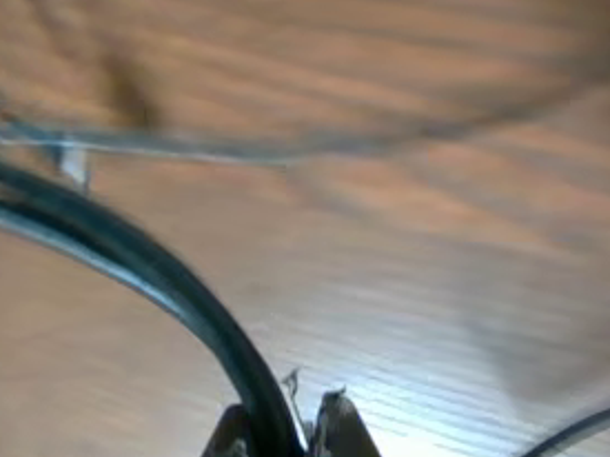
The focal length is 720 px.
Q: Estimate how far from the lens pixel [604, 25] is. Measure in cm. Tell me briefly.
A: Looks like 22.0 cm.
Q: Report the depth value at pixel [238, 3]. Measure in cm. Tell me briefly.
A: Around 26.3 cm.
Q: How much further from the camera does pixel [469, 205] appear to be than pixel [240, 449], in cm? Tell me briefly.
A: 15.5 cm more distance.
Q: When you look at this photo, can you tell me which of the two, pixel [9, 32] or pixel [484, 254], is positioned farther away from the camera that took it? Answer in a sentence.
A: It would be pixel [9, 32].
